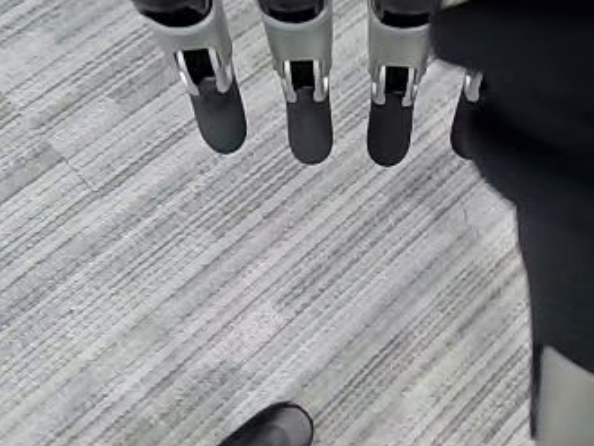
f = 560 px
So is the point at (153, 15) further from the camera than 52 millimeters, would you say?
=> yes
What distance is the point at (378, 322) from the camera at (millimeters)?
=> about 607 millimeters
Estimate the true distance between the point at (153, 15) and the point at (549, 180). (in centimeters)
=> about 10.2 centimeters
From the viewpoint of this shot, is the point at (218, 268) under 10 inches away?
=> no
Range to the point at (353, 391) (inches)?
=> about 23.2 inches
